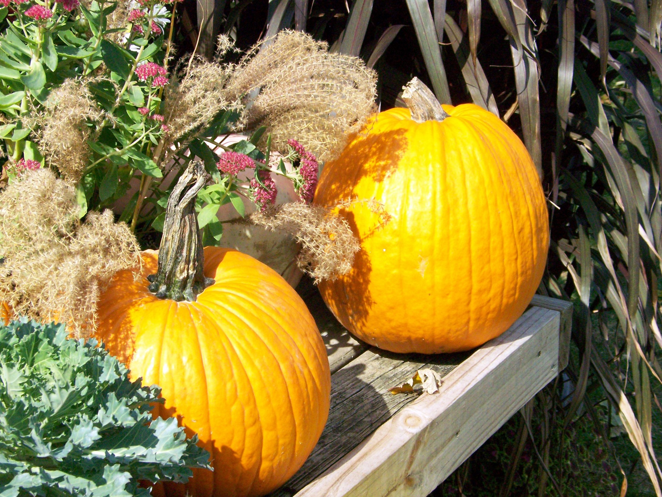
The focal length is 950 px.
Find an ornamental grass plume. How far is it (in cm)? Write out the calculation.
Pixel: (303, 92)
Endpoints: (233, 69), (368, 114)
Size in the image = √((368 − 233)² + (114 − 69)²) = 142 px
Physical size ≈ 14.8 cm
Distance from the camera = focal length × physical size / size in the image = 950 × 14.8 / 142 = 99.0 cm
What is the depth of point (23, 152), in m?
0.909
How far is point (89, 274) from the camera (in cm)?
81.5
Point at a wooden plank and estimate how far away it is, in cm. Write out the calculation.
Pixel: (564, 323)
Endpoints: (551, 297), (567, 364)
Size in the image = √((567 − 551)² + (364 − 297)²) = 69 px
Physical size ≈ 9.2 cm
Distance from the camera = focal length × physical size / size in the image = 950 × 9.2 / 69 = 126.7 cm
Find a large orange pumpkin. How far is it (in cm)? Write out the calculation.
Pixel: (435, 227)
Endpoints: (431, 94), (431, 352)
Size in the image = 352 − 94 = 258 px
Physical size ≈ 29.0 cm
Distance from the camera = focal length × physical size / size in the image = 950 × 29.0 / 258 = 106.8 cm
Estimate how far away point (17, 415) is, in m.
0.712
